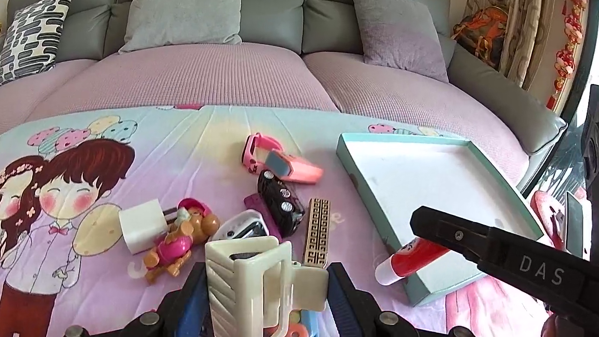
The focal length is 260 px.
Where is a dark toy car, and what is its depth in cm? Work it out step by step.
Location: (284, 206)
Endpoints: (267, 207), (294, 193)
Span in pixels = √((294 - 267)² + (207 - 193)²) = 30 px
Physical span ≈ 2.9 cm
Distance from the camera = focal length × physical span / span in pixels = 260 × 2.9 / 30 = 25.1 cm
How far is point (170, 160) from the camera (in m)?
0.307
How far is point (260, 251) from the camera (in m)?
0.111
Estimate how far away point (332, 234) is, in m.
0.255
